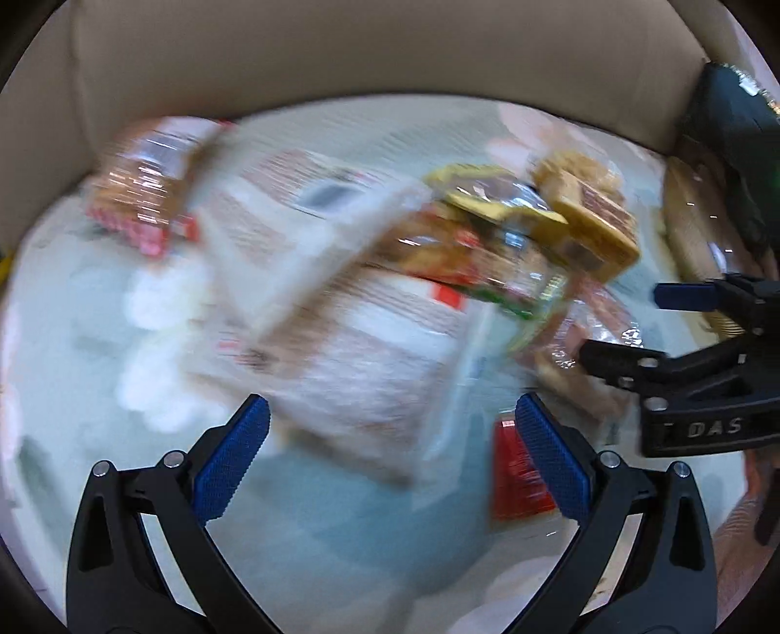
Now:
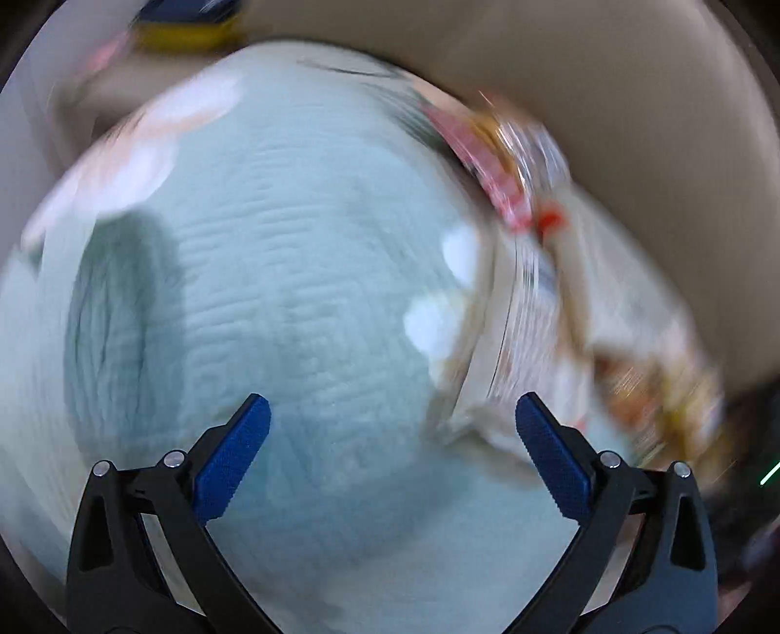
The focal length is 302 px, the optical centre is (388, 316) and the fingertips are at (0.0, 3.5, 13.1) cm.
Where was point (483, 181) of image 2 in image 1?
[122, 233]
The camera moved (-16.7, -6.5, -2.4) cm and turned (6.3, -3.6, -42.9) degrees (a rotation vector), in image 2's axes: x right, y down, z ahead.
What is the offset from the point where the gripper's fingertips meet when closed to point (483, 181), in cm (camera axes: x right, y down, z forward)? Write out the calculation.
Same point in image 1: (122, 233)
Lens distortion: too large to triangulate
Depth by eye ~ 18.9 cm
Right of the camera ~ 6.7 cm
Down from the camera ~ -9.5 cm
From the fingertips = (right, down, depth) - fingertips = (6.7, -9.5, 18.9) - (0.0, 3.5, 13.1) = (6.7, -13.0, 5.8) cm
Is that point where the fingertips would close? no
